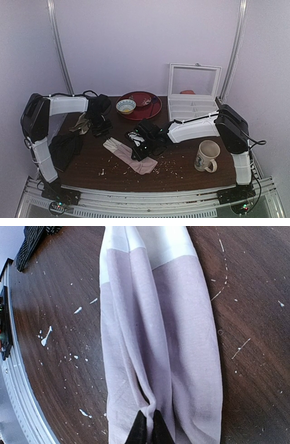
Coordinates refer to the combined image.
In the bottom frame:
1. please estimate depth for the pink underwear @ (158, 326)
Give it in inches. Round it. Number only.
4
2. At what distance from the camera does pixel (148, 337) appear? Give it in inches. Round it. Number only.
4
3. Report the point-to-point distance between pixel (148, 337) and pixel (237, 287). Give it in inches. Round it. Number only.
3
